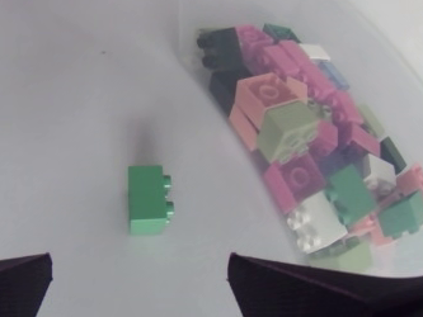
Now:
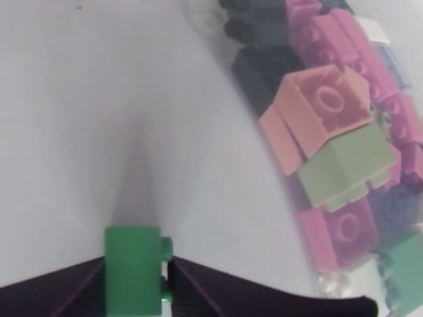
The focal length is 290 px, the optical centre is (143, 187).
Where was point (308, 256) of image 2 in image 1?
[276, 208]
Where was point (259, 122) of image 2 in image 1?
[229, 119]
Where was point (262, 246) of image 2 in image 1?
[240, 200]
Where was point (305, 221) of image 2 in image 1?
[268, 178]
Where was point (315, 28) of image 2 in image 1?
[265, 55]
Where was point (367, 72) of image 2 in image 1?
[308, 80]
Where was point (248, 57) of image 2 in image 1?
[217, 77]
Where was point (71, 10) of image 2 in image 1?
[97, 54]
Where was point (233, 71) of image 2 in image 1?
[210, 90]
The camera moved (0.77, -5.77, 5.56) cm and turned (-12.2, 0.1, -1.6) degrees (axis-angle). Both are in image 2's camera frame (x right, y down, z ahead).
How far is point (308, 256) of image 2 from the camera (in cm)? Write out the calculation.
Match in image 1: (276, 208)
Lens distortion: too large to triangulate
Depth ≈ 12.7 cm
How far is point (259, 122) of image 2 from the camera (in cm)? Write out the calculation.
Match in image 1: (229, 119)
Lens distortion: too large to triangulate
Depth ≈ 13.6 cm
